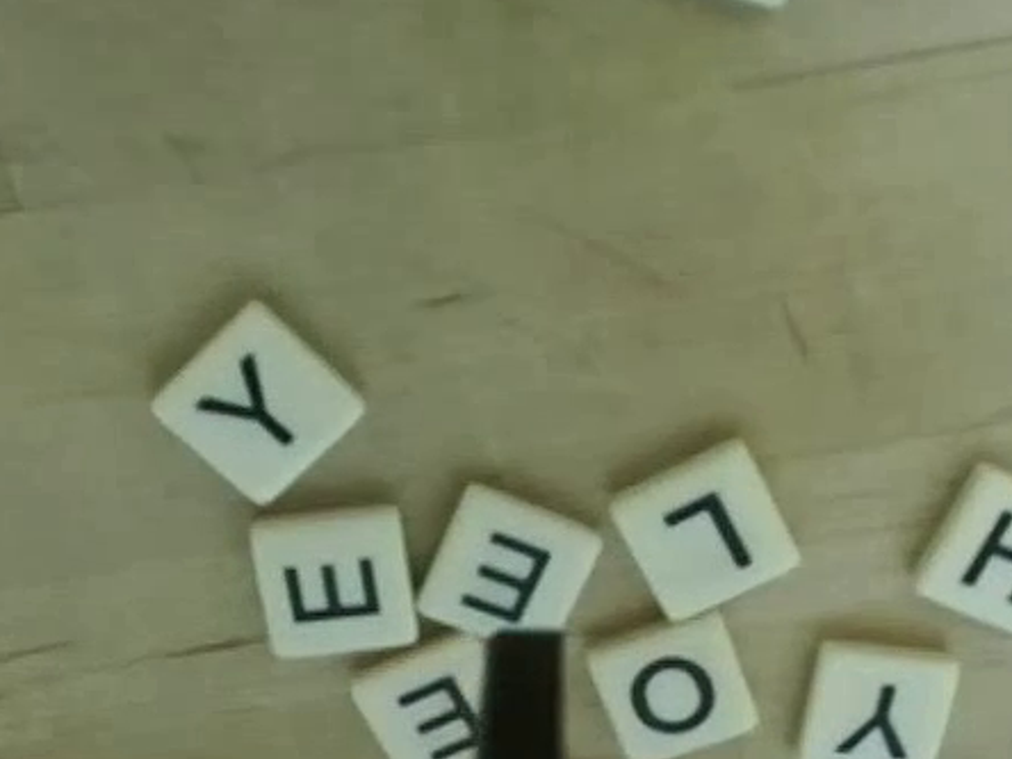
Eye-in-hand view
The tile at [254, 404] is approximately 19 mm in width.
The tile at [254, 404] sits 202 mm from the camera.
